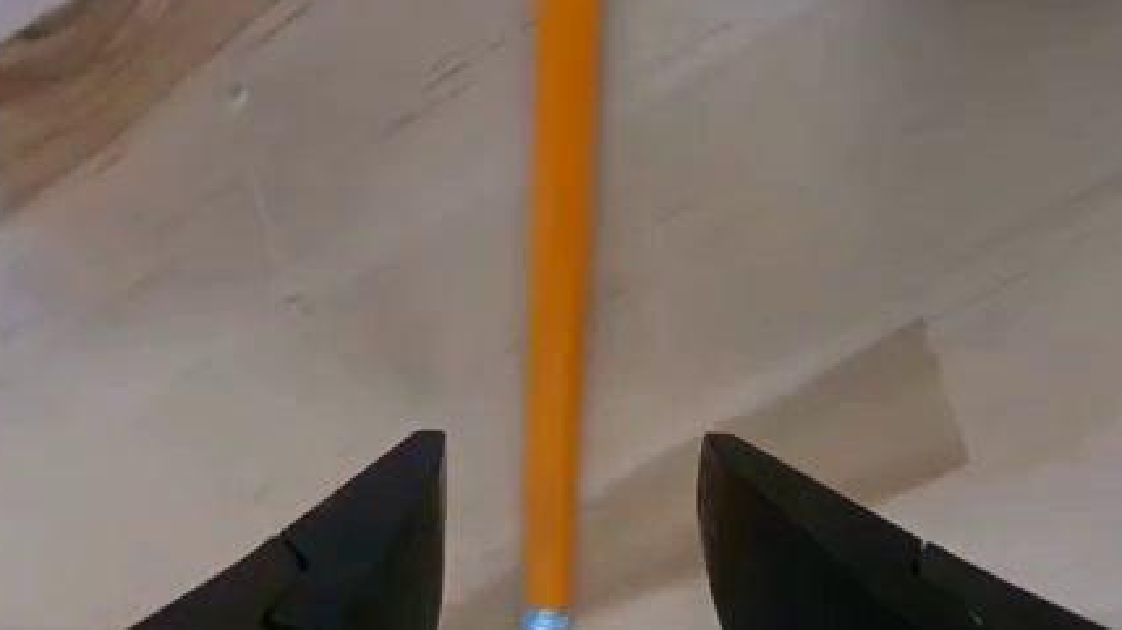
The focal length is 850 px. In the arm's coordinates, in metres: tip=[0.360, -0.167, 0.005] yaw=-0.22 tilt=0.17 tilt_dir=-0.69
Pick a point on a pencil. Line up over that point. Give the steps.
Pencil: at (558, 244)
Where the gripper would land: (563, 415)
Gap right in the picture ≈ -0.001 m
Gap up in the picture ≈ 0.026 m
Picture right, in the arm's axes = (cos(yaw), sin(yaw)) = (cos(-0.22), sin(-0.22)) = (0.976, -0.218)
Picture up, in the arm's axes = (-sin(yaw), cos(yaw)) = (0.218, 0.976)
Move = gap right · picture right + gap up · picture up = -0.001 · (0.976, -0.218) + 0.026 · (0.218, 0.976) = (0.005, 0.026) m
Target = tip + move = (0.360, -0.167) + (0.005, 0.026) = (0.365, -0.141) m
Distance to move = √(0.005² + 0.026²) = 0.026 m
Lined up before moving (within 0.02 m)? 0.026 ≥ 0.02, so no
